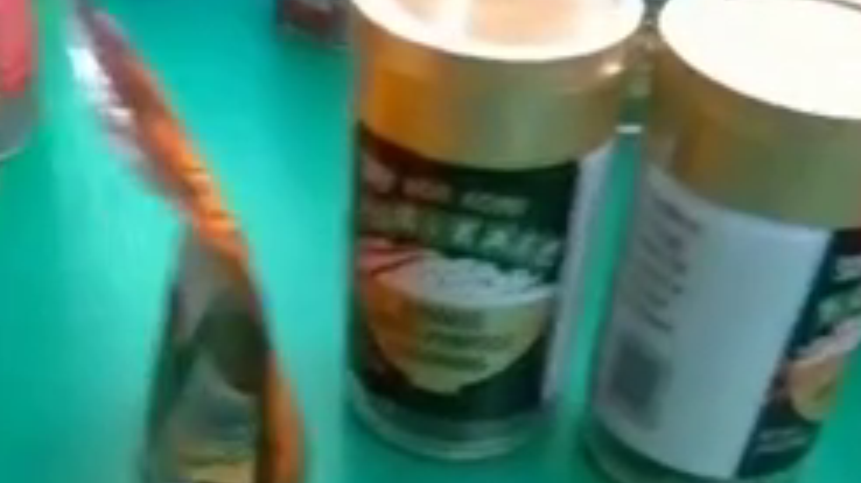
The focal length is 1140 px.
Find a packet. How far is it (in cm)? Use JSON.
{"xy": [201, 355], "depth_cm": 22.4}
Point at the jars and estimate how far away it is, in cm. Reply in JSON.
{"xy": [488, 197], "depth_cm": 22.5}
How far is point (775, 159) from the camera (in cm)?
20.4
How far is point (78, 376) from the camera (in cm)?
30.2
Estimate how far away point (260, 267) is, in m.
0.341
